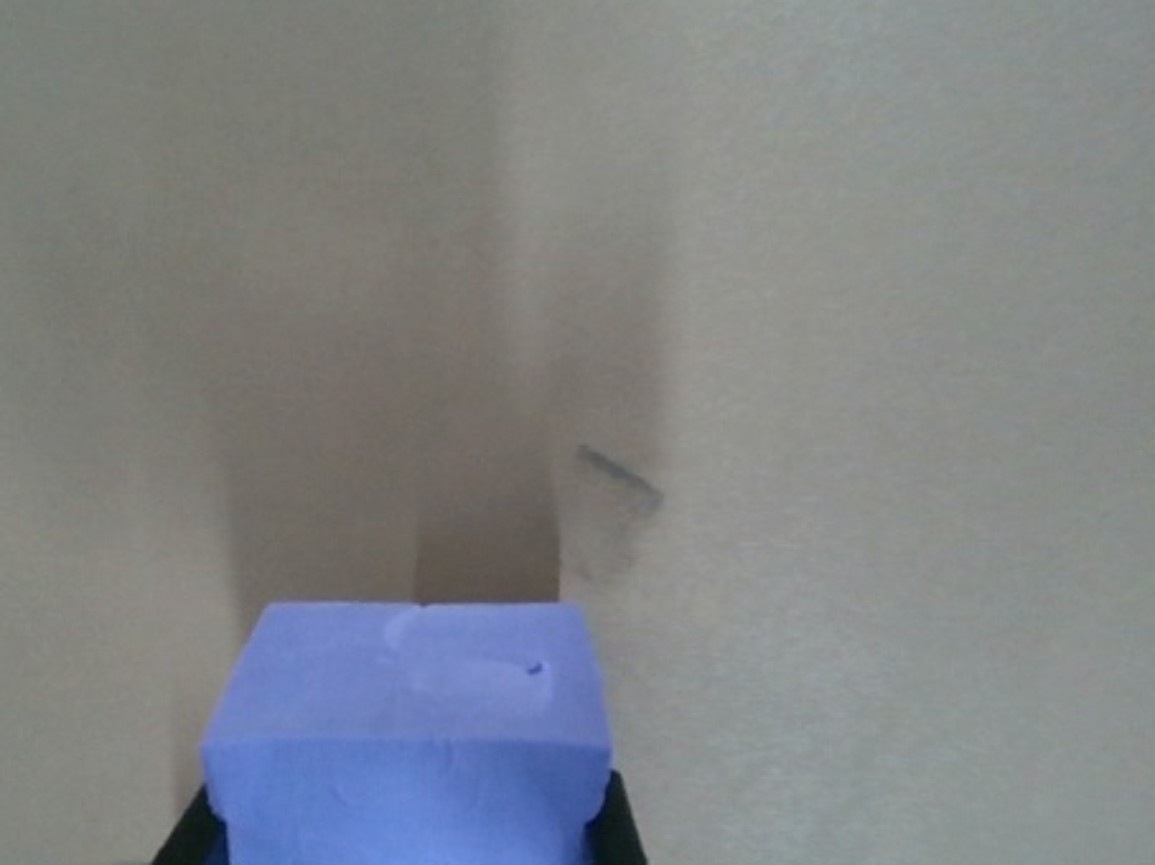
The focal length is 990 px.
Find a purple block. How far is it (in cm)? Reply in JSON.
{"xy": [408, 759], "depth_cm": 13.3}
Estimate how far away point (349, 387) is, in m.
0.203
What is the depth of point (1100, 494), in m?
0.191
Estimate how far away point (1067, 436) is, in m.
0.189
